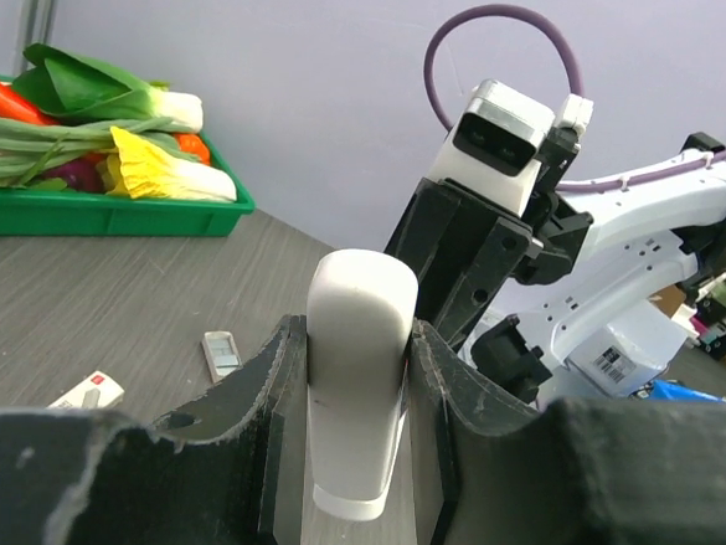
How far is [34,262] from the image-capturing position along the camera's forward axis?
19.26 inches

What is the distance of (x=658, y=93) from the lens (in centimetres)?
68.7

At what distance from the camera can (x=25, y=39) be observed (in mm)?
705

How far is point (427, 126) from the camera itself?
74.7cm

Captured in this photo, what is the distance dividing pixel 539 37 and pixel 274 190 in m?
0.46

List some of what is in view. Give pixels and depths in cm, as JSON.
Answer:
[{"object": "tray", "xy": [108, 216], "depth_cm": 54.1}, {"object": "staples", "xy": [87, 394], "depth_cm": 39.8}]

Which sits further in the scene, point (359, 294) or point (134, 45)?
point (134, 45)

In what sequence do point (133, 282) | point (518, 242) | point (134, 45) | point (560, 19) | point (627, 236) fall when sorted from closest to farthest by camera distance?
point (518, 242) → point (627, 236) → point (133, 282) → point (560, 19) → point (134, 45)

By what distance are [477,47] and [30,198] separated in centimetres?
57.3

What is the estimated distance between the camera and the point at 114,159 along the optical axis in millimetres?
532

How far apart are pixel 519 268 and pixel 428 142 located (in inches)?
17.32

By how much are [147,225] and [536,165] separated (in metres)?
0.48

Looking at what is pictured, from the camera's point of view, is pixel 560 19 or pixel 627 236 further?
pixel 560 19

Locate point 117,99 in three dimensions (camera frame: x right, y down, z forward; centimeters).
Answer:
(-28.2, -19.8, 55.7)

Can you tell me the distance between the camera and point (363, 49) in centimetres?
69.5

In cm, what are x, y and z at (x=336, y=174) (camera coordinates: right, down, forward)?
(-4.2, -16.0, 79.4)

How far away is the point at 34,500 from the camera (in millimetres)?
31

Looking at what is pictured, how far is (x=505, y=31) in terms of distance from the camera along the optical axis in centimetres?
65.6
